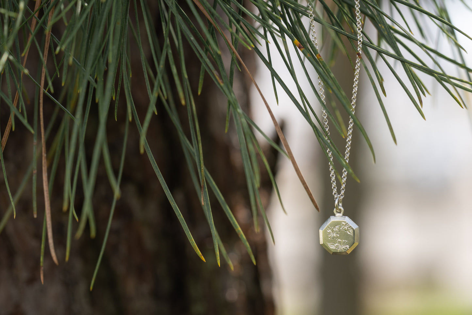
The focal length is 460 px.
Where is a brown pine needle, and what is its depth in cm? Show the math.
Position in the image: (43, 143)
Edges: (50, 11), (54, 262)
Size in pixels = sqrt((54 - 50)^2 + (262 - 11)^2) = 251 px
True size ≈ 8.8 cm
Depth = focal length * true size / size in pixels = 460 * 8.8 / 251 = 16.1 cm
